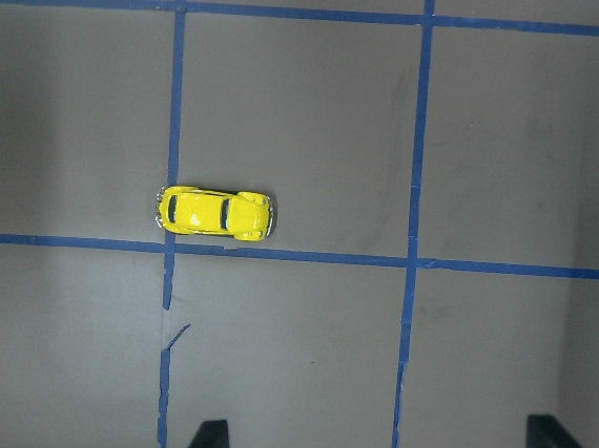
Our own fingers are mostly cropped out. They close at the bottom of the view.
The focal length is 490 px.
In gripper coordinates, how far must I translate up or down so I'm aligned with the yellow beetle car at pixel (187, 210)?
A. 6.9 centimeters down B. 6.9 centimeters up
B
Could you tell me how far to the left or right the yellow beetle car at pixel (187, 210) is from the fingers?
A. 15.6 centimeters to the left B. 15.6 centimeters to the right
A
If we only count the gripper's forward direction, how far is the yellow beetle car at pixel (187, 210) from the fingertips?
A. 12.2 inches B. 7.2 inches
A
